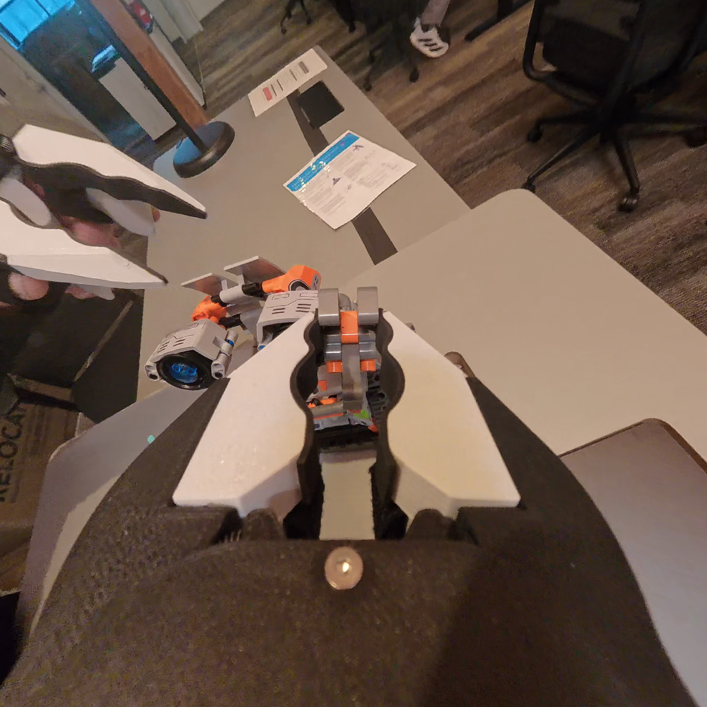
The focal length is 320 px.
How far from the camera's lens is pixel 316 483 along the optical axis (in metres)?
0.316

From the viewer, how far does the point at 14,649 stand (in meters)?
0.375

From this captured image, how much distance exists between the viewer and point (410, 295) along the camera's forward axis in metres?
0.366

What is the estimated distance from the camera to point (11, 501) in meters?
1.674

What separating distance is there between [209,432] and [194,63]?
6.743 metres

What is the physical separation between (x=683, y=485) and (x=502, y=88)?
8.065 feet

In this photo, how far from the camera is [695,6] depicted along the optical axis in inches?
36.82

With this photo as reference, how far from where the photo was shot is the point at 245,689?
1.56 inches

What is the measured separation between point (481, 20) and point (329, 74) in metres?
2.258

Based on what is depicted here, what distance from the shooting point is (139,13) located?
2426mm

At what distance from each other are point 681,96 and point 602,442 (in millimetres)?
2106

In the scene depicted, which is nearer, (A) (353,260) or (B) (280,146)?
(A) (353,260)

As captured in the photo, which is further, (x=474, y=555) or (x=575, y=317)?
(x=575, y=317)

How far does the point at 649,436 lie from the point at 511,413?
23.5 centimetres

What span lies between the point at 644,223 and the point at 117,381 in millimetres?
2128

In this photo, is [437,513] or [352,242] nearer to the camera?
[437,513]

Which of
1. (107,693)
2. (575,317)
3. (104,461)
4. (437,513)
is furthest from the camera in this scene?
(104,461)

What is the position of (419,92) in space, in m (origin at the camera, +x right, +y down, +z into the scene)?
(0.453, -1.824, 2.208)

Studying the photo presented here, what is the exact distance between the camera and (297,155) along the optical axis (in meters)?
0.854

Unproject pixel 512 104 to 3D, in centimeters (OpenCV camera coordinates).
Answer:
(89.8, -142.1, 181.5)

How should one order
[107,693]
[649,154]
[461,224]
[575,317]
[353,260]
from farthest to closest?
1. [649,154]
2. [353,260]
3. [461,224]
4. [575,317]
5. [107,693]

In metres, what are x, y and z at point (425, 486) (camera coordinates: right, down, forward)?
(0.015, 0.027, 0.067)

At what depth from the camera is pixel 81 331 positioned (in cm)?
130.1
